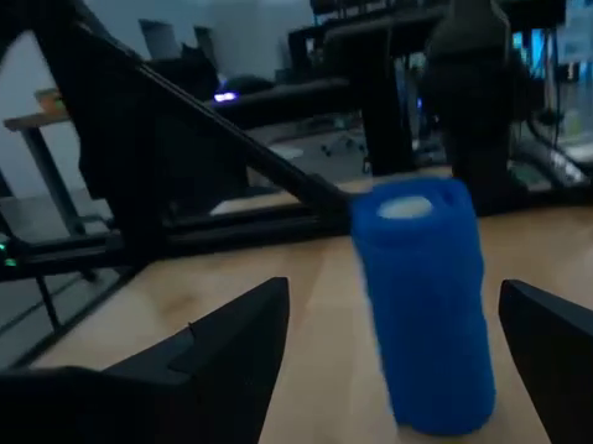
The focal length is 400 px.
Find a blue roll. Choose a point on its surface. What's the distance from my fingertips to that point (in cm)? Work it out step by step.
Where the fingertips would meet: at (395, 291), depth ≈ 10.9 cm
Blue roll: at (415, 219), depth ≈ 14.0 cm
Forward = object depth - fingertip depth = 14.0 - 10.9 = 3.1 cm
Right of the fingertips ≈ 1.0 cm
Down from the fingertips ≈ -2.0 cm
Straight-line distance = sqrt(forward^2 + right^2 + down^2) = sqrt(3.1^2 + 1.0^2 + (-2.0)^2) = 3.8 cm
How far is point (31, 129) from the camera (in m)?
2.16
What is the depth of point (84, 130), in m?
0.38
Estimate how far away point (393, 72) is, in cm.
72.5
